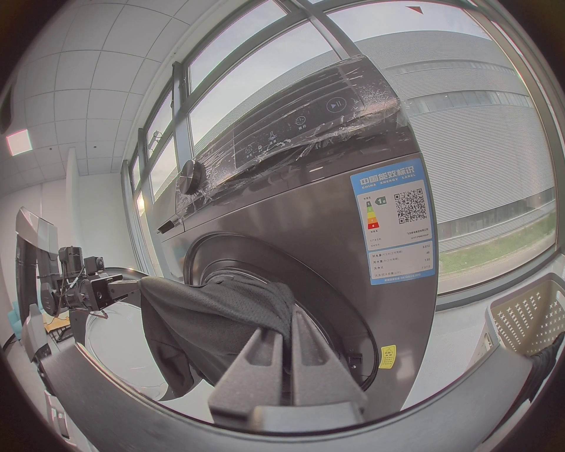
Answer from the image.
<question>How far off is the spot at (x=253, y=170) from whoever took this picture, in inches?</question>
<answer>6.5</answer>
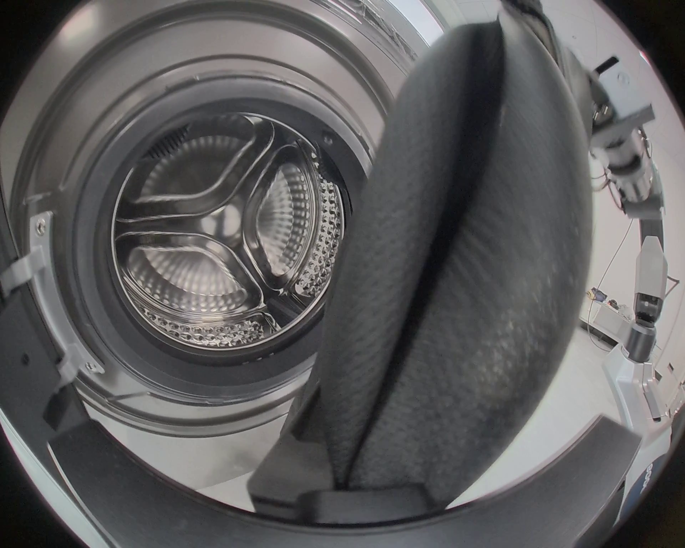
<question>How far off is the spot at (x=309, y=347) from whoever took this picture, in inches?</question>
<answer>10.3</answer>
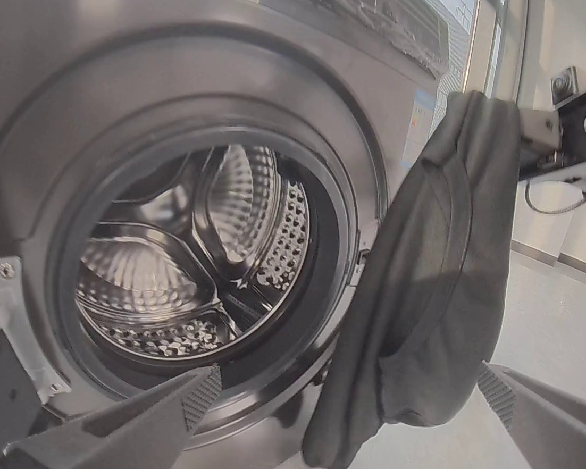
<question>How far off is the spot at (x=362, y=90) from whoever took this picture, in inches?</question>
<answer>10.4</answer>
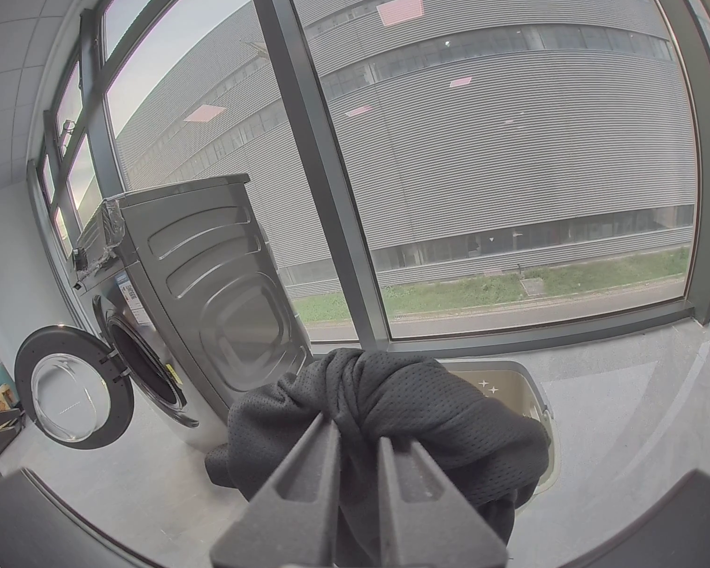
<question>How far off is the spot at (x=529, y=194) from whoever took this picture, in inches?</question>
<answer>25.2</answer>
